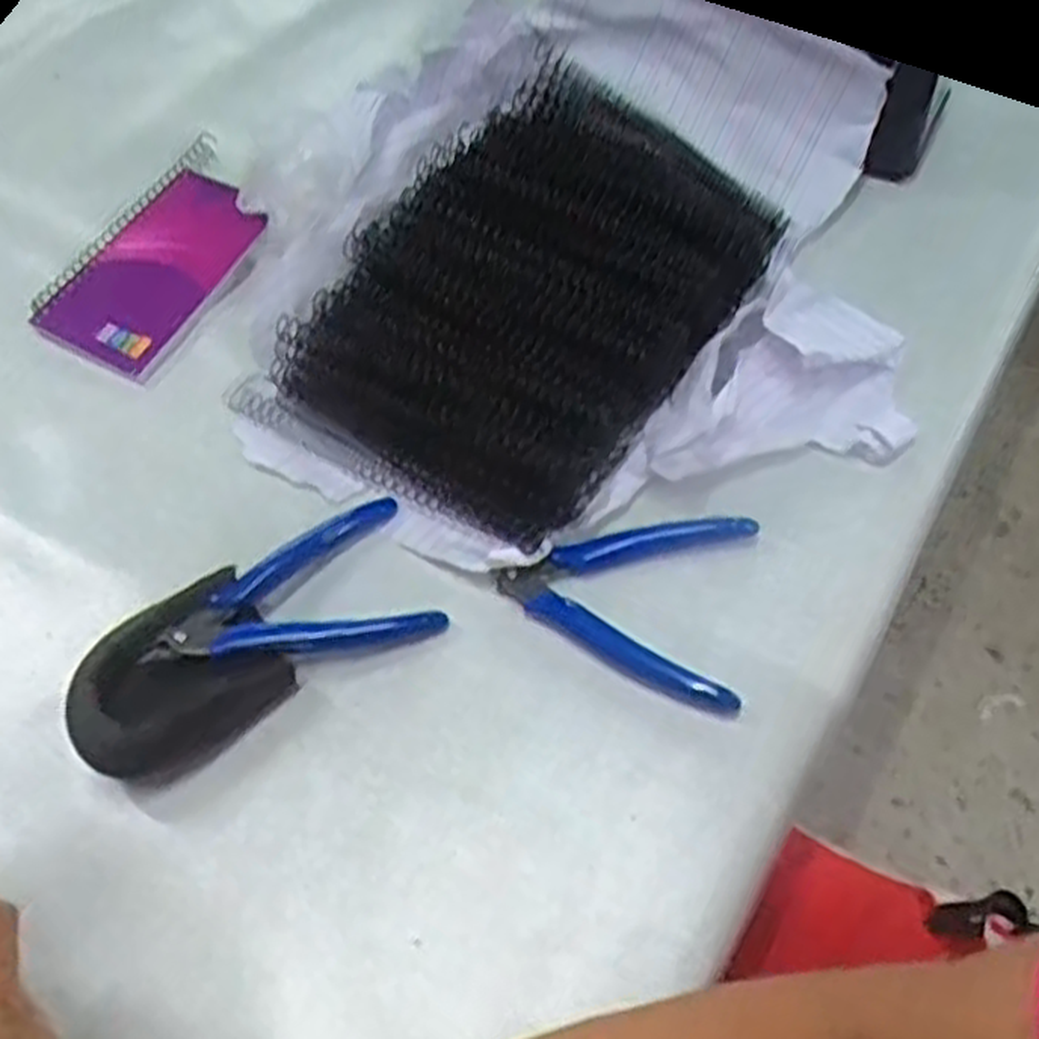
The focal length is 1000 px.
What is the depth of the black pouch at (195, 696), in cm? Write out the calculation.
Endpoints: (93, 770), (283, 655)
Physical size ≈ 9.0 cm
Size in the image = √((283 - 93)² + (770 - 655)²) = 222 px
Distance = focal length · physical size / size in the image = 1000 · 9.0 / 222 = 40.5 cm
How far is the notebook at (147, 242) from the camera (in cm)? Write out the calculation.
Endpoints: (28, 323), (213, 140)
Physical size ≈ 13.9 cm
Size in the image = √((213 - 28)² + (323 - 140)²) = 260 px
Distance = focal length · physical size / size in the image = 1000 · 13.9 / 260 = 53.5 cm
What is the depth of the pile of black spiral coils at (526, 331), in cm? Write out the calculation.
Endpoints: (653, 119), (378, 483)
Physical size ≈ 22.0 cm
Size in the image = √((653 - 378)² + (483 - 119)²) = 456 px
Distance = focal length · physical size / size in the image = 1000 · 22.0 / 456 = 48.2 cm
